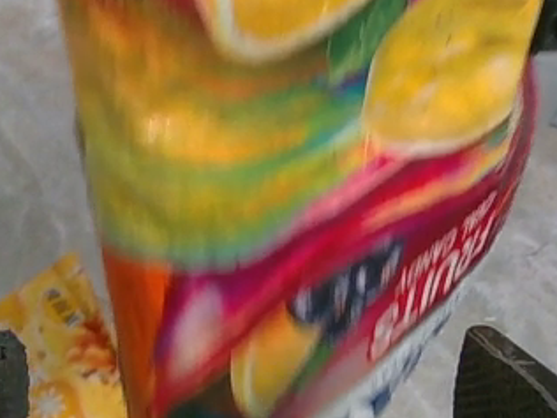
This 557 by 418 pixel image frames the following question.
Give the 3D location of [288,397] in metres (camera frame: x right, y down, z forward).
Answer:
(0.001, 0.029, 0.110)

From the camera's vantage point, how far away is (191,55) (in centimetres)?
7.6

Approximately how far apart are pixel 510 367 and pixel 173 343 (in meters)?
0.042

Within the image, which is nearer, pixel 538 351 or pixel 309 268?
pixel 309 268

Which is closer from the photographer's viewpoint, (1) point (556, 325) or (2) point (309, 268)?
(2) point (309, 268)

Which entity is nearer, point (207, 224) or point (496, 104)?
point (207, 224)

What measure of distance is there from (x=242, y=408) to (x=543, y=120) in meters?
0.699

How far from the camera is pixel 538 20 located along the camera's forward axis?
5.66 inches

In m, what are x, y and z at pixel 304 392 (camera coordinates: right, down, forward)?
(0.004, 0.028, 0.113)

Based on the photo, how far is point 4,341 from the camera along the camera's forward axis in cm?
8.9

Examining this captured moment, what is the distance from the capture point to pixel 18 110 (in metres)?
0.553

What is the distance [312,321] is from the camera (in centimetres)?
10.6

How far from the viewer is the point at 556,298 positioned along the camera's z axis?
1.696ft

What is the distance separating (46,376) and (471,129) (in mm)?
322

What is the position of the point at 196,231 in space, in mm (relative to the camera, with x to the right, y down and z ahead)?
(-10, 3, 85)

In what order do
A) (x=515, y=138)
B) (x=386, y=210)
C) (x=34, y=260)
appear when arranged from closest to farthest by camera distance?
(x=386, y=210) → (x=515, y=138) → (x=34, y=260)

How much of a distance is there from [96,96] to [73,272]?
376 mm

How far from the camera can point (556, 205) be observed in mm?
586

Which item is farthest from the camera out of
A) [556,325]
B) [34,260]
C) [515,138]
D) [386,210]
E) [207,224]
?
[556,325]

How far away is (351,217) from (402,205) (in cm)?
1.2

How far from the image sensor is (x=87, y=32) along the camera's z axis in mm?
73

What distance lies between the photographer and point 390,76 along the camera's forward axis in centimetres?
10.1

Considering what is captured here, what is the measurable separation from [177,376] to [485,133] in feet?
0.218
